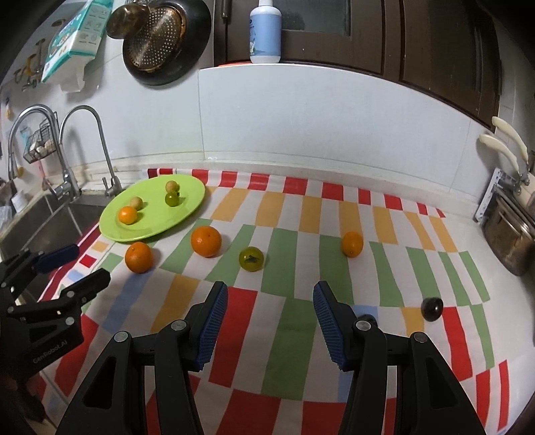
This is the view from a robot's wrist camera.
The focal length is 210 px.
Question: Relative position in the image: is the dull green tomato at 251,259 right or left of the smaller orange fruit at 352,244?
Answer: left

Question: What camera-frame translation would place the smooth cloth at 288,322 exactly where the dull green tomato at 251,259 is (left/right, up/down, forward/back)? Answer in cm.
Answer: left 3.9, up 6.0 and forward 3.9

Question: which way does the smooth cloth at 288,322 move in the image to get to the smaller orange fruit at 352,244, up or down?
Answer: up

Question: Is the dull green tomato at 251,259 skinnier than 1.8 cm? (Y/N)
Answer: N.

